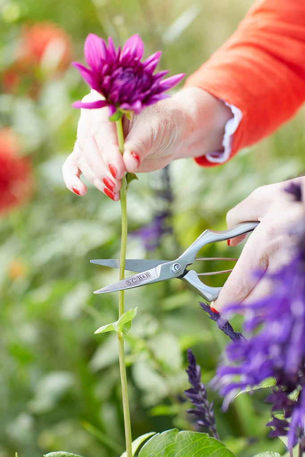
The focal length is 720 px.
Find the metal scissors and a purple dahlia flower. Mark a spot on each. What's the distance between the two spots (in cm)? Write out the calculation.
Metal scissors: pixel (176, 265), depth ~ 69.1 cm
Purple dahlia flower: pixel (122, 75), depth ~ 60.5 cm
Offset across the image ~ 17.1 cm
Depth offset = 69.1 - 60.5 = 8.6 cm
Straight-line distance = sqrt(offset across the image**2 + depth offset**2) = sqrt(17.1**2 + 8.6**2) = 19.1 cm
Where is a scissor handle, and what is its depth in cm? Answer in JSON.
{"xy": [214, 238], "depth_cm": 69.3}
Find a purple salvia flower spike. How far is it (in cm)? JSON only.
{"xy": [199, 396], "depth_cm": 67.6}
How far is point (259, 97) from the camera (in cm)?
91.7
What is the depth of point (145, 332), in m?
1.013
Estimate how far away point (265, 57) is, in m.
0.933
